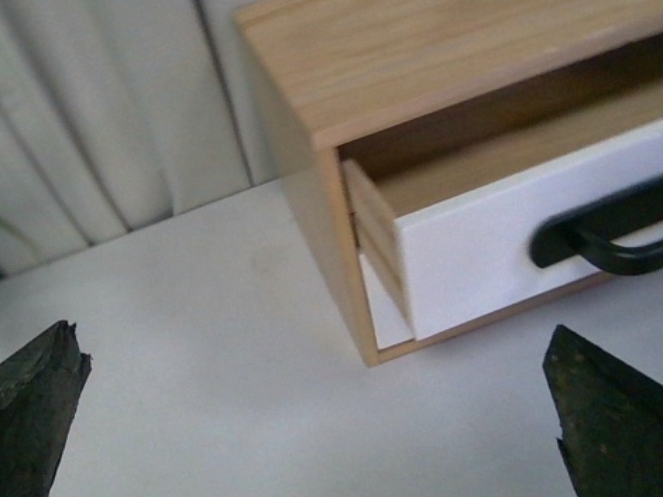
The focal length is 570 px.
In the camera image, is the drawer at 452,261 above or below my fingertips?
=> above
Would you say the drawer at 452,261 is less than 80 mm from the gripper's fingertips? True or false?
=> false
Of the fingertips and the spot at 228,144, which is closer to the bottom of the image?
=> the fingertips
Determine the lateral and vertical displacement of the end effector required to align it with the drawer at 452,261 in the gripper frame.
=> right by 82 mm and down by 72 mm
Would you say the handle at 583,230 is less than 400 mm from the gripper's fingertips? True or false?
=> true
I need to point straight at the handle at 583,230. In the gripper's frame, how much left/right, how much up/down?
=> right by 143 mm and down by 59 mm
